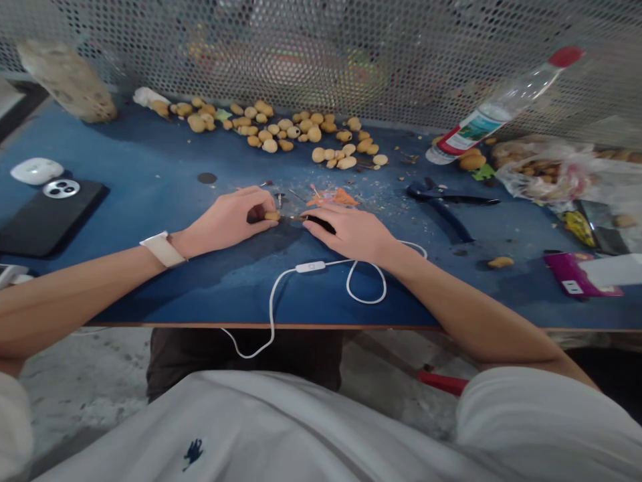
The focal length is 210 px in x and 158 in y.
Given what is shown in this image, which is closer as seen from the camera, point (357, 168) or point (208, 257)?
point (208, 257)

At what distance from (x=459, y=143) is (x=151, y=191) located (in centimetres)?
59.1

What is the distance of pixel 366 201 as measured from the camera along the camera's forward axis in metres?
0.417

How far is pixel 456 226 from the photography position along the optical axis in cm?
45.5

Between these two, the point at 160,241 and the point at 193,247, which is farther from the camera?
the point at 193,247

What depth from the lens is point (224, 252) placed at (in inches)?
11.23

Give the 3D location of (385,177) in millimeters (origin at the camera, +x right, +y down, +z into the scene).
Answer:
(125, -173, 464)

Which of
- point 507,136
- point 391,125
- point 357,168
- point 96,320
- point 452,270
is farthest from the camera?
point 507,136

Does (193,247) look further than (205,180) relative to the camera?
No

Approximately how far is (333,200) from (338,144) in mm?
206

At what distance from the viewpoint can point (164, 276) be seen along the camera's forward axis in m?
0.244

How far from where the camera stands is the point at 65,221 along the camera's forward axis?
0.225m

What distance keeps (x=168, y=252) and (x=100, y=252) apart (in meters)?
0.127

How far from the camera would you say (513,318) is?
0.302 meters

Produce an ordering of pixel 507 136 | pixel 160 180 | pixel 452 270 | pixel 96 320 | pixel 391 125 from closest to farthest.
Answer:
1. pixel 96 320
2. pixel 160 180
3. pixel 452 270
4. pixel 391 125
5. pixel 507 136

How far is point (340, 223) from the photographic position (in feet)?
0.949

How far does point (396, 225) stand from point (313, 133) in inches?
11.76

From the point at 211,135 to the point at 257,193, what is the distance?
10.61 inches

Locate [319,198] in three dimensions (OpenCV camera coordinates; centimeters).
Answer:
(-0.7, -10.1, 38.4)

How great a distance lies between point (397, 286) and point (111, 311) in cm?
39.4

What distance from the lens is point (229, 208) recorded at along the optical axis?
0.807 ft

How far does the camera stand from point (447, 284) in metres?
0.305

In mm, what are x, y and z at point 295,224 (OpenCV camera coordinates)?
(-45, -36, 344)
